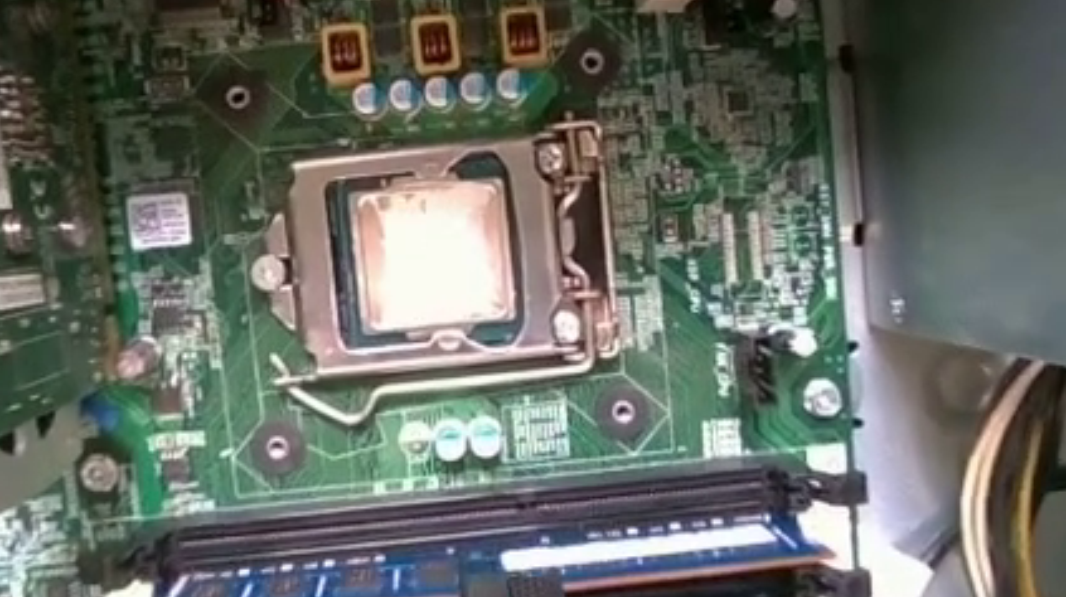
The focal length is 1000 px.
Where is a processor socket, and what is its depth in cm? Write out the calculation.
Pixel: (429, 258)
Opposite edges: (259, 290), (609, 243)
Apparent size = √((609 − 259)² + (290 − 243)²) = 353 px
True size ≈ 7.5 cm
Depth = focal length × true size ÷ apparent size = 1000 × 7.5 ÷ 353 = 21.2 cm
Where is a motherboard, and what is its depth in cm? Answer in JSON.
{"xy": [311, 124], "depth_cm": 21.0}
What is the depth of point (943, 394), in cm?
22.6
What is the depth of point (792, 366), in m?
0.215
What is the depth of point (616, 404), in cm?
21.5
